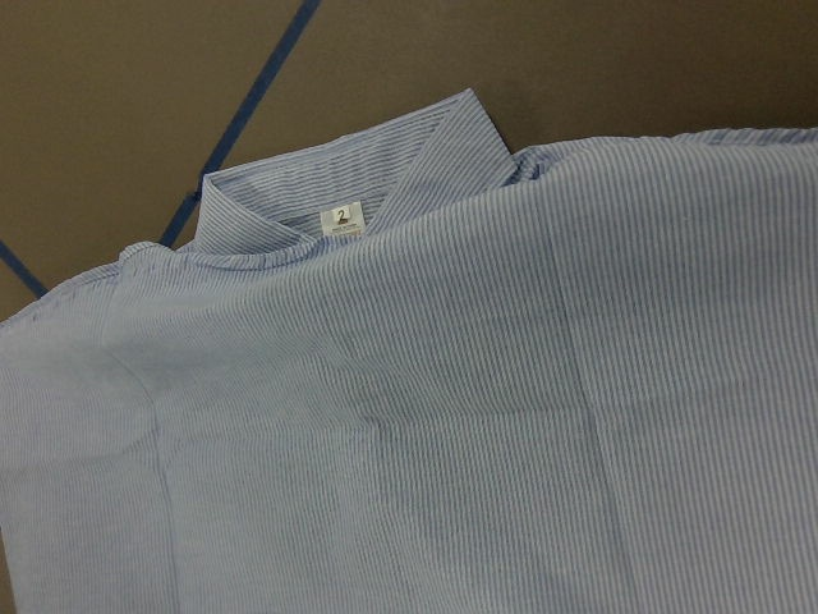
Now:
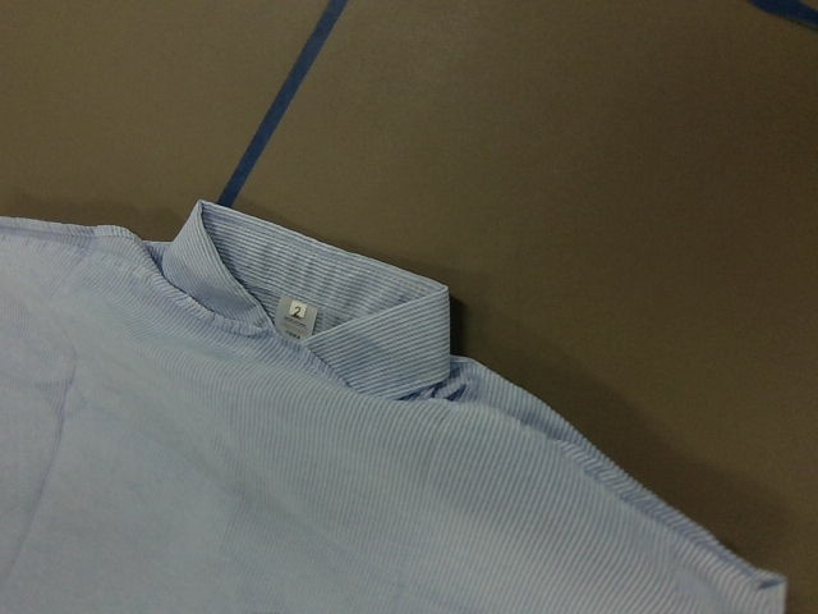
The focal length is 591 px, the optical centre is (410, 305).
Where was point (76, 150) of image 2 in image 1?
[79, 93]
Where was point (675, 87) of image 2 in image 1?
[689, 29]
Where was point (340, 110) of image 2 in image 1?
[344, 53]
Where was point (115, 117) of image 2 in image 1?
[120, 60]
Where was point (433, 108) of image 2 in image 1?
[439, 50]
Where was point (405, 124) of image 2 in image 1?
[409, 67]
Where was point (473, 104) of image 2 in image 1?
[479, 46]
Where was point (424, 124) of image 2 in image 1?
[429, 67]
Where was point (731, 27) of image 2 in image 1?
out of view
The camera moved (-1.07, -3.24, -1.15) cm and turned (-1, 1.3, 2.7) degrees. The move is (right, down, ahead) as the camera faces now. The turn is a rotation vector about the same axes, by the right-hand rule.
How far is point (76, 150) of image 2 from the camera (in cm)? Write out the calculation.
Match in image 1: (79, 93)
Lens distortion: small
With the camera's turn undone = (79, 93) rotated by (1, -1.3, -2.7) degrees = (49, 95)
Parallax in y = 95 - 150 = -55 px
Pixels from centre = 95 - 305 = -210 px
Depth = (focal length * move down - pixels from centre * move ahead) / parallax = (591 * (-3.24) - (-210) * (-1.15)) / (-55) = (-1914.84 - 241.5) / (-55) = -2156.34 / (-55) = 39.2 cm
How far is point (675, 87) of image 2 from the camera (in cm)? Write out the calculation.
Match in image 1: (689, 29)
Lens distortion: small
With the camera's turn undone = (689, 29) rotated by (1, -1.3, -2.7) degrees = (662, 7)
Parallax in y = 7 - 87 = -80 px
Pixels from centre = 7 - 305 = -298 px
Depth = (focal length * move down - pixels from centre * move ahead) / parallax = (591 * (-3.24) - (-298) * (-1.15)) / (-80) = (-1914.84 - 342.7) / (-80) = -2257.54 / (-80) = 28.2 cm
